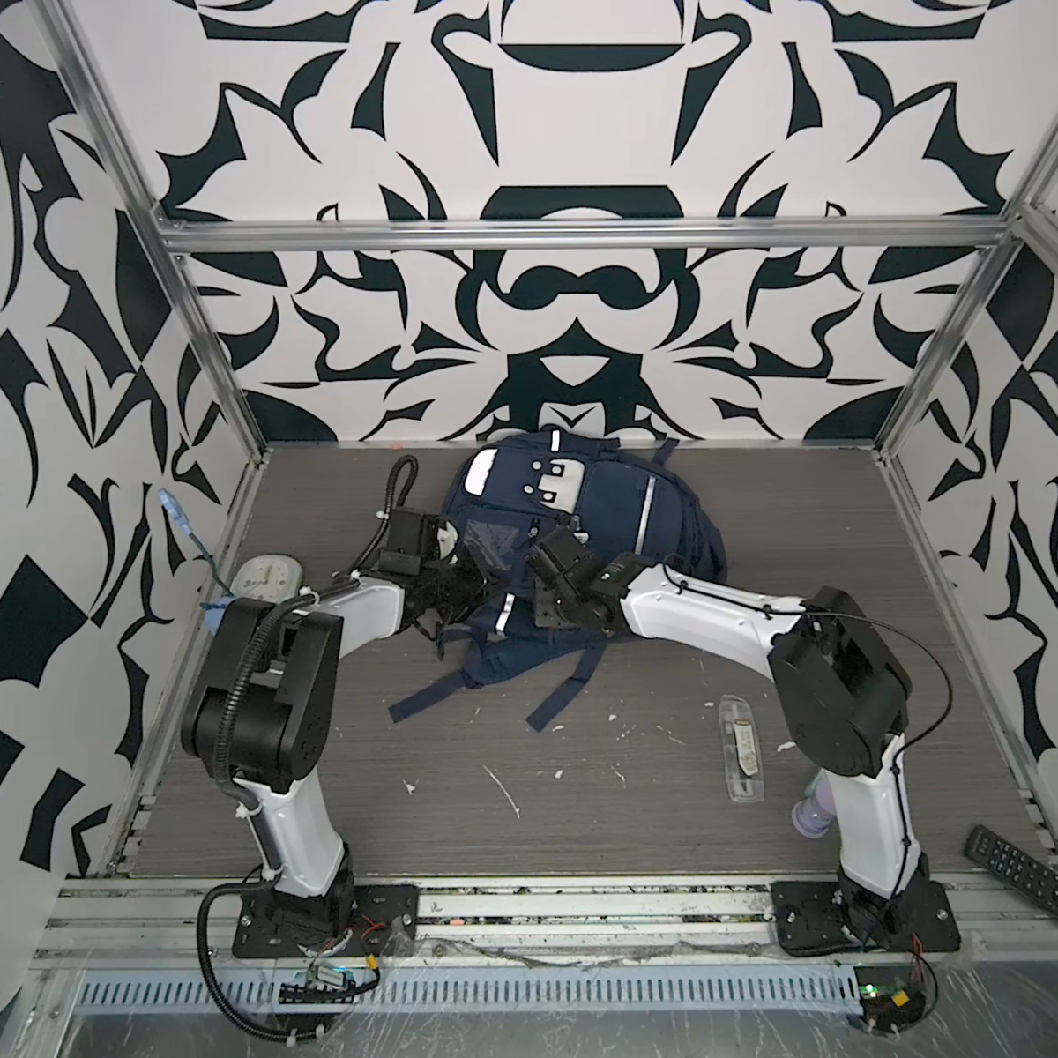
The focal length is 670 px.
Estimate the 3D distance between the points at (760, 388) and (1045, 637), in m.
0.576
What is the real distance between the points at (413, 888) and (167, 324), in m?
0.868
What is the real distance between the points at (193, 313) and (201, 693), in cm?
74.9
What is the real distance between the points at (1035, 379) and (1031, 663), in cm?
39.3
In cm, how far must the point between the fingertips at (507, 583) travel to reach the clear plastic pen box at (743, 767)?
39.9
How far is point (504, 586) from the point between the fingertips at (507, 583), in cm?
2.1
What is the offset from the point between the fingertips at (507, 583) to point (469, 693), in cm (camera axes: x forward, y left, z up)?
-4.6, 5.0, -14.9
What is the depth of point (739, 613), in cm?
58.4
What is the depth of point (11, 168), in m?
0.706
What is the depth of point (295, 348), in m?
1.115
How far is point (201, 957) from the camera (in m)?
0.696
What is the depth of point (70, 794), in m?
0.799
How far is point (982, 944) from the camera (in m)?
0.741
